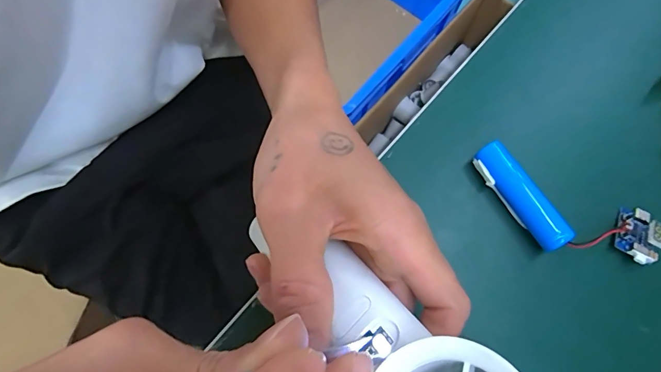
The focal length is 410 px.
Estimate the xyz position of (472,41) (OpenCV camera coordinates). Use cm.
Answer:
(34.2, -34.9, 92.9)

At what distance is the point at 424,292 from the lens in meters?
0.167

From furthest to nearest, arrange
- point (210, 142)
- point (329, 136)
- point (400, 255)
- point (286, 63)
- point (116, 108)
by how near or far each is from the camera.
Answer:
point (210, 142), point (116, 108), point (286, 63), point (329, 136), point (400, 255)

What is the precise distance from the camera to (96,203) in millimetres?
353

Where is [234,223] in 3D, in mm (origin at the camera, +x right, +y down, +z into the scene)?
(-83, 32, 367)

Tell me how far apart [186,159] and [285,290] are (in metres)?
0.237

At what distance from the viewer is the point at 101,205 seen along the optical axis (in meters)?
0.354

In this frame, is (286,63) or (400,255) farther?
(286,63)

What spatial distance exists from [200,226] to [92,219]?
8.6 centimetres

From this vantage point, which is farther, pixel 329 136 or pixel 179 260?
pixel 179 260

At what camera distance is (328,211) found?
0.167 meters

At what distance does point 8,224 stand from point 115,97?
173mm

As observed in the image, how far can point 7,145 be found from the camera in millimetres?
308

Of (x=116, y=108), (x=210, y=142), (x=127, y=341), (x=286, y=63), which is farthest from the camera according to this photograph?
(x=210, y=142)

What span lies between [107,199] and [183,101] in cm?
10.1

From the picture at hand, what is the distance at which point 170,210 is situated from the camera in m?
0.362

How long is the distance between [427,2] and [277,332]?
39.77 inches

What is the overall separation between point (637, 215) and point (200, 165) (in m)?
0.323

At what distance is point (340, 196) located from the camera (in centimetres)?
16.8

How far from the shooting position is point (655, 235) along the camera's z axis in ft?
0.699

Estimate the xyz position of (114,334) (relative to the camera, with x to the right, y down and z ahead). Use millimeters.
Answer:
(-65, 45, 133)

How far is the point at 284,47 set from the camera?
24.0 cm

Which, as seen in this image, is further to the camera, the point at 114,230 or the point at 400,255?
the point at 114,230
